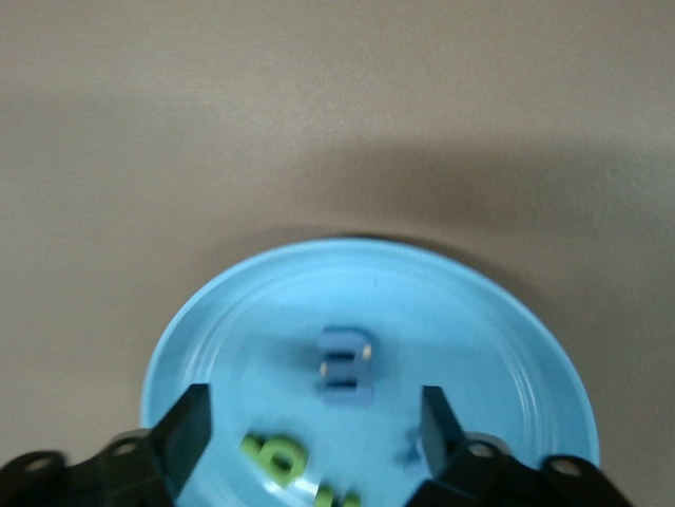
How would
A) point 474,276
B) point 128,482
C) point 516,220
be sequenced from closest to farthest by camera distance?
point 128,482
point 474,276
point 516,220

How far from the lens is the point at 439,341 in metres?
0.18

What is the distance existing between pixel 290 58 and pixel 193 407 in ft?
0.46

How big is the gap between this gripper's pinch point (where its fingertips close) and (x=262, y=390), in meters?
0.05

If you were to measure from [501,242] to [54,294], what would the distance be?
0.23m

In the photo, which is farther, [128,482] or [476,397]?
[476,397]

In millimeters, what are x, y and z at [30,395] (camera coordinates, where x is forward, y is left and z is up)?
(234, 179, -79)

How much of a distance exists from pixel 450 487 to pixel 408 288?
3.84 inches

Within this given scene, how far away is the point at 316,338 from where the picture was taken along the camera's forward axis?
19.4cm

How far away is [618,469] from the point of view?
191 millimetres

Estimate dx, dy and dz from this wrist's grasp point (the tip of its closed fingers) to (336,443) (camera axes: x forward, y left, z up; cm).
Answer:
(4.1, -0.8, -3.1)

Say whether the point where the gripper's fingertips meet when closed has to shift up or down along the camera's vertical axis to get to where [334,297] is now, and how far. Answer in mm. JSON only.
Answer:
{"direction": "up", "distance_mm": 44}

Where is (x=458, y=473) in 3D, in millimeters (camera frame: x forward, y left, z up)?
(97, -28, -52)

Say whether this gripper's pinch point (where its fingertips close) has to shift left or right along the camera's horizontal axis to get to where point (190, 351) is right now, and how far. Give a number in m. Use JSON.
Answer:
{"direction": "left", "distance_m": 0.061}

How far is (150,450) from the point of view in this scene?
4.24 inches

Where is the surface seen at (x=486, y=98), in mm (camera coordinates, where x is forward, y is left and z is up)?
(162, -58, 64)

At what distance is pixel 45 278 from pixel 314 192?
0.501ft

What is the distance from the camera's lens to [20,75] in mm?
189

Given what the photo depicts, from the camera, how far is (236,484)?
0.708 ft

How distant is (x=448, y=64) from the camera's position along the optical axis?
0.16 m

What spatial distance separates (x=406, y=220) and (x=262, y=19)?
0.10 m

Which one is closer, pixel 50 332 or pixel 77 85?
pixel 77 85

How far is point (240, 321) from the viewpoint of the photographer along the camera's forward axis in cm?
19.3

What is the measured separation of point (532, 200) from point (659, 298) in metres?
0.07

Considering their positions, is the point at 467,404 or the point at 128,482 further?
the point at 467,404

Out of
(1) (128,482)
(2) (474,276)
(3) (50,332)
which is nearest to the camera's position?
(1) (128,482)

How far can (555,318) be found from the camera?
0.18 meters
